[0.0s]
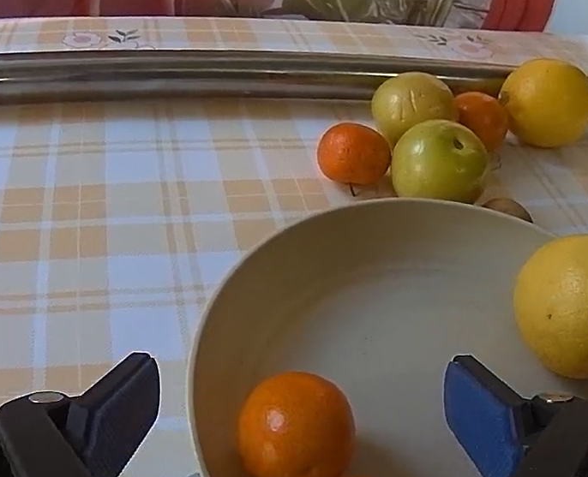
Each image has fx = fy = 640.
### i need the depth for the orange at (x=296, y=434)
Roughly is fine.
7 inches

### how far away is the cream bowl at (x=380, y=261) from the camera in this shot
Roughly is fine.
10 inches

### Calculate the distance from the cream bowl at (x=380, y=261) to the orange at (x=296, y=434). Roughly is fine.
4 inches

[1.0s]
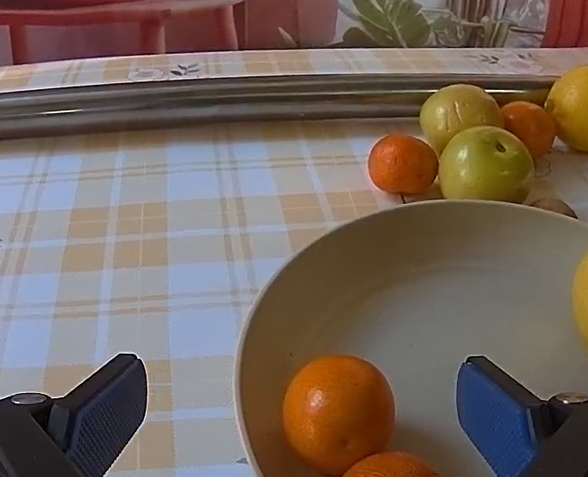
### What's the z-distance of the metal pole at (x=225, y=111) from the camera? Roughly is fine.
15 inches

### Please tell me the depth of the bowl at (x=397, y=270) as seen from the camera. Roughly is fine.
11 inches

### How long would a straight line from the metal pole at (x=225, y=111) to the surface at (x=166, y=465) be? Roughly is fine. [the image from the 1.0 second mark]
9 inches

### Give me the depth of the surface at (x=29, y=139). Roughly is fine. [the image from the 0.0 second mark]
12 inches

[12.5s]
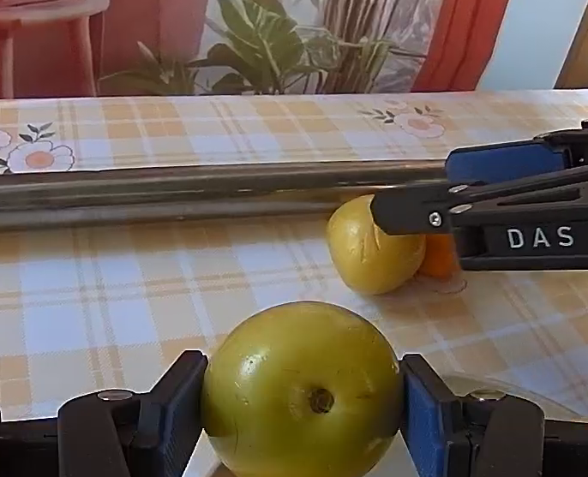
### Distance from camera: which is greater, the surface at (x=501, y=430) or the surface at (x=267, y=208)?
the surface at (x=267, y=208)

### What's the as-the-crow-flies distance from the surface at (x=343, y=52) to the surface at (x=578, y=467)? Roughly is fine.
28 inches

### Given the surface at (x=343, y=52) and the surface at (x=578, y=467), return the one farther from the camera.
the surface at (x=343, y=52)

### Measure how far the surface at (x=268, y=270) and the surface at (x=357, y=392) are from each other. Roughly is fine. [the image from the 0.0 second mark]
2 inches

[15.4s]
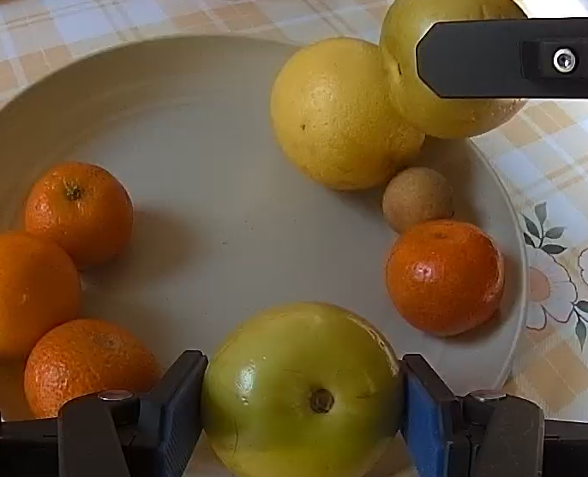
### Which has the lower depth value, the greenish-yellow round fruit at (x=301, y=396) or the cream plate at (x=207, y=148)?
the greenish-yellow round fruit

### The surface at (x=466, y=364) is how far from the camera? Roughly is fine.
8 inches

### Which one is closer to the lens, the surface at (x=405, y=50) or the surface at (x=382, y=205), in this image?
the surface at (x=405, y=50)

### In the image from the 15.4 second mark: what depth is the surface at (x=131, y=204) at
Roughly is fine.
8 inches

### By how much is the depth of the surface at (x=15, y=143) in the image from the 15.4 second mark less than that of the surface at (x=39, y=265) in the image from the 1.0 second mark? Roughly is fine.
2 inches

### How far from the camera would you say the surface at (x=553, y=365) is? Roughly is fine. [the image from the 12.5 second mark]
12 inches

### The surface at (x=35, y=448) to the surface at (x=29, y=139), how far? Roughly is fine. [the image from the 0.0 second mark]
10 inches

